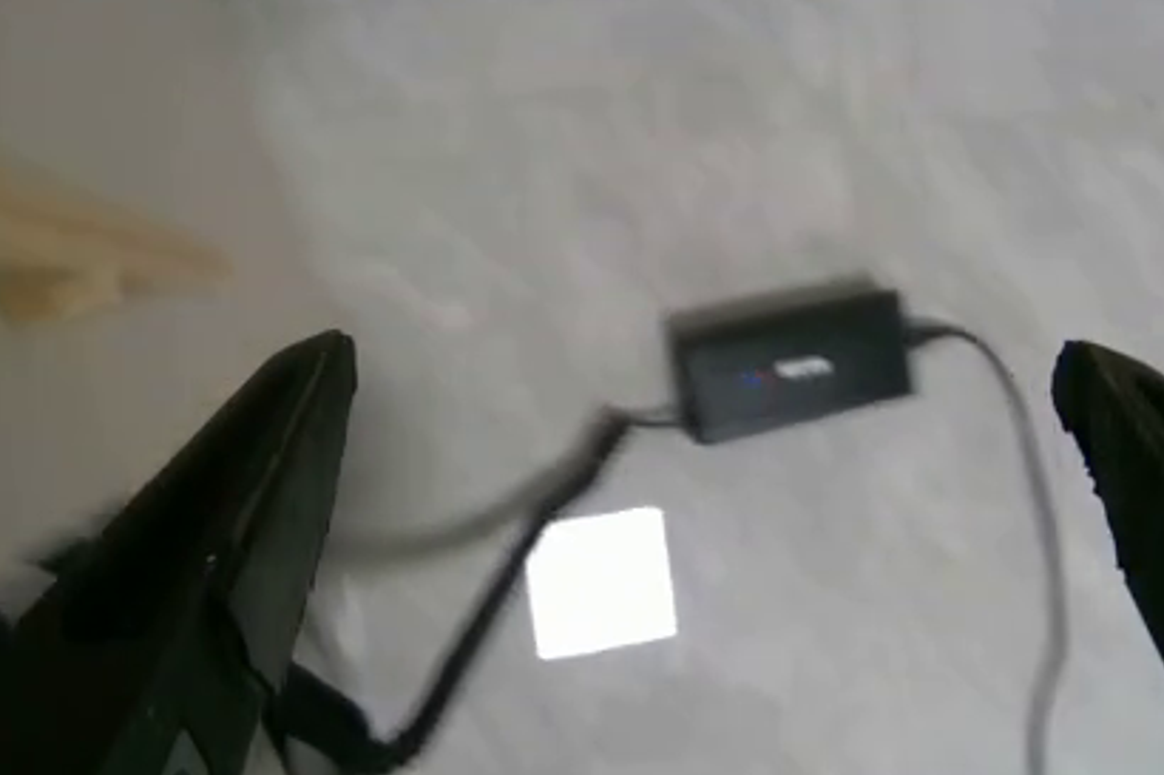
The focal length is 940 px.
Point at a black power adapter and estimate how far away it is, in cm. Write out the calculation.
Location: (790, 359)
Opposite edges: (677, 383), (907, 331)
Apparent size = √((907 - 677)² + (383 - 331)²) = 236 px
Real size ≈ 21.4 cm
Depth = focal length × real size / apparent size = 940 × 21.4 / 236 = 85.2 cm
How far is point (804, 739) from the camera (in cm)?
90.7
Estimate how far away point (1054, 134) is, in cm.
88.6
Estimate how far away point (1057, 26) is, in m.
0.865
